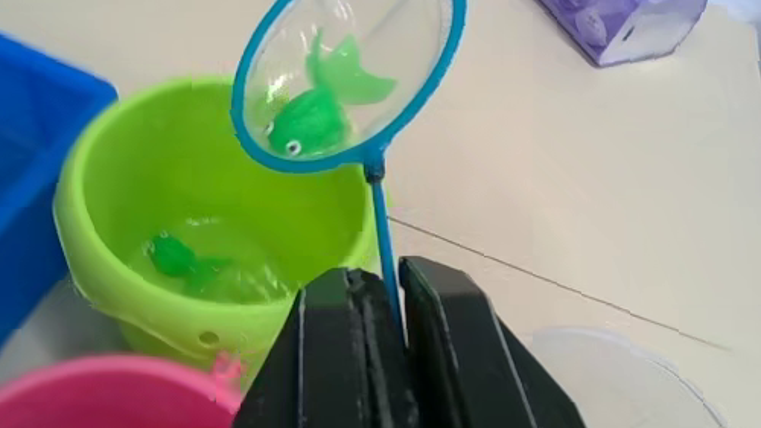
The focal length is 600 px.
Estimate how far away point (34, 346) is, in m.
0.24
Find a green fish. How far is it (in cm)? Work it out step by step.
Location: (312, 127)
Opposite edges: (305, 154), (359, 53)
Size in the image = √((359 - 305)² + (154 - 53)²) = 115 px
True size ≈ 3.4 cm
Depth = focal length · true size / size in the image = 600 · 3.4 / 115 = 17.7 cm
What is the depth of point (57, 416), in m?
0.17
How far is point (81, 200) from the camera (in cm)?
19.8
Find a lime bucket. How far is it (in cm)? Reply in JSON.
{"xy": [136, 151], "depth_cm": 23.3}
